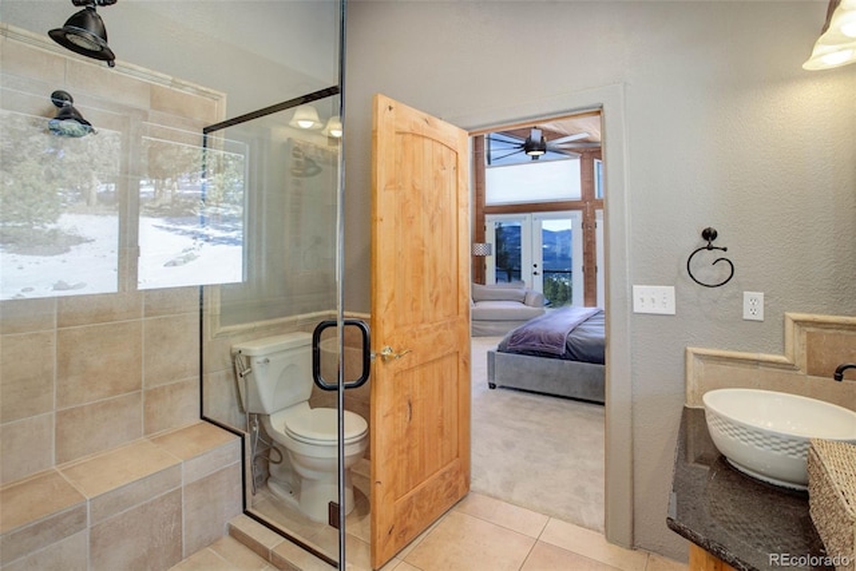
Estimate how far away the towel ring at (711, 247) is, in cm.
167.9
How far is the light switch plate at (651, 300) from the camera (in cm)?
179.6
